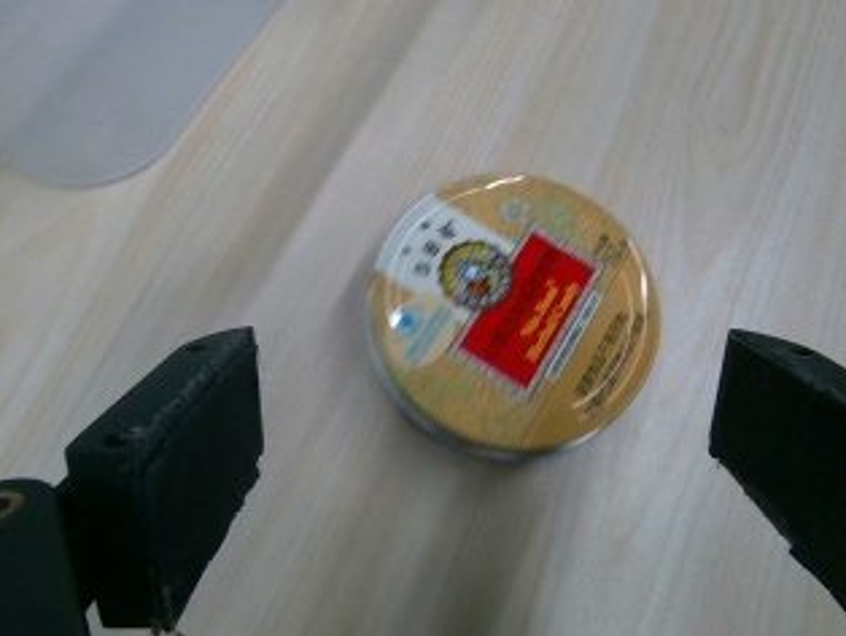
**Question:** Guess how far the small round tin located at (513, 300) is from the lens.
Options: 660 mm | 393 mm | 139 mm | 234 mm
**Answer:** 139 mm

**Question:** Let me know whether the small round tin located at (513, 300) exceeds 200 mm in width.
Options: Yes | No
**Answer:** No

